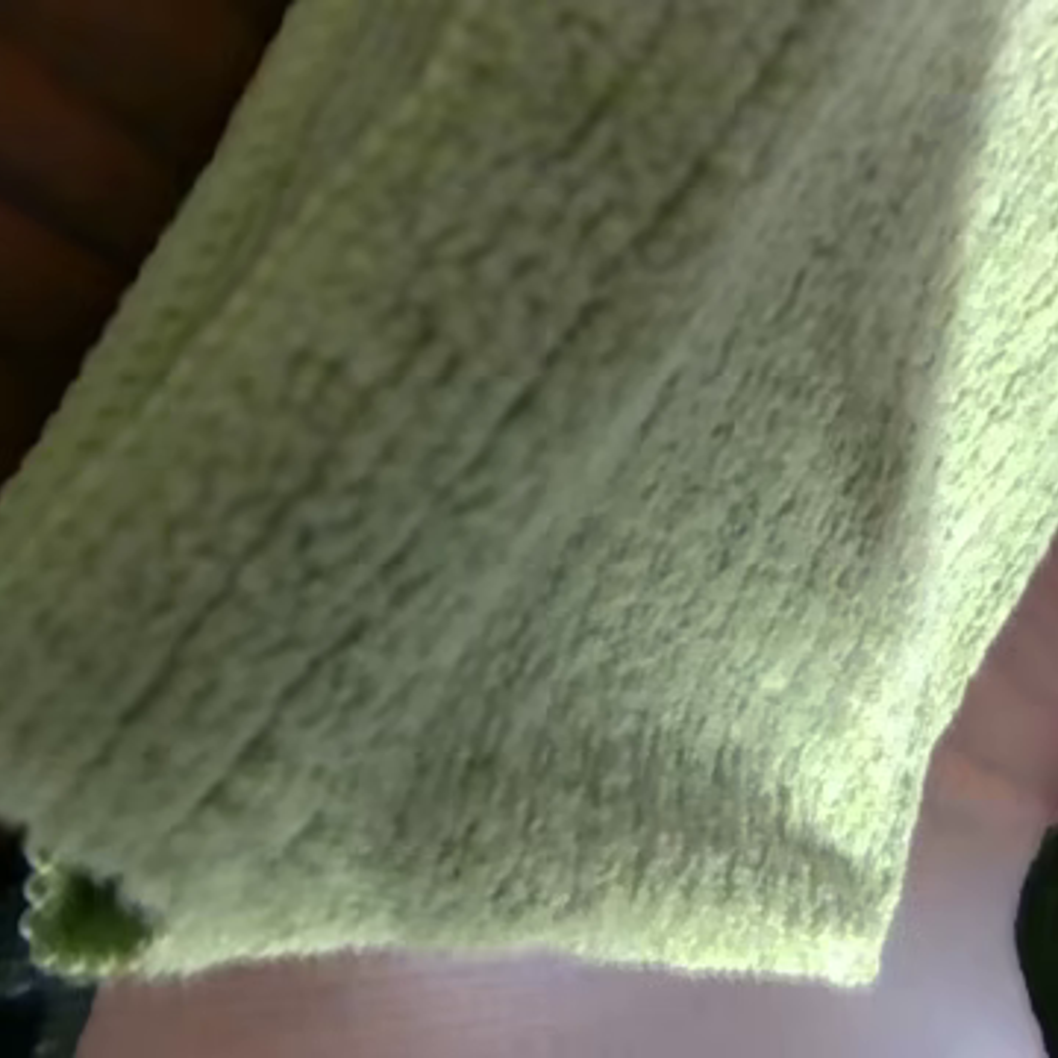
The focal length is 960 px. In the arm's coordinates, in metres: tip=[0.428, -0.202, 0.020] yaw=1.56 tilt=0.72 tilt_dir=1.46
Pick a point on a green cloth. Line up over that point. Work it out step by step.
Green cloth: at (483, 586)
Spot straight below the gripper: (545, 867)
Offset right in the image ≈ -0.006 m
Offset up in the image ≈ 0.036 m
Image right, in the arm's axes = (cos(yaw), sin(yaw)) = (cos(1.56), sin(1.56)) = (0.011, 1.000)
Image up, in the arm's axes = (-sin(yaw), cos(yaw)) = (-1.000, 0.011)
Move = offset right * image right + offset up * image up = -0.006 * (0.011, 1.000) + 0.036 * (-1.000, 0.011) = (-0.036, -0.006) m
Goal = tip + move = (0.428, -0.202) + (-0.036, -0.006) = (0.392, -0.208) m
Distance to move = sqrt((-0.036)^2 + (-0.006)^2) = 0.036 m
Lined up to begin with (within 0.02 m)? 0.036 >= 0.02, so no
